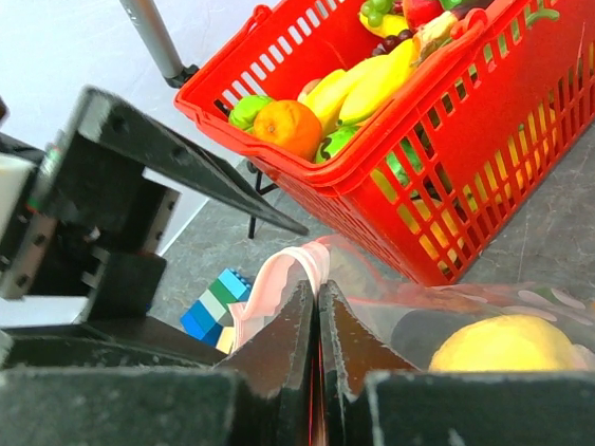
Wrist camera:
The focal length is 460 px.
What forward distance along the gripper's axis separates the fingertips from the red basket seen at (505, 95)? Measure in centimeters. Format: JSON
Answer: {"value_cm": 23.9}
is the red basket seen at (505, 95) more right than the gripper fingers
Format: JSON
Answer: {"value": true}
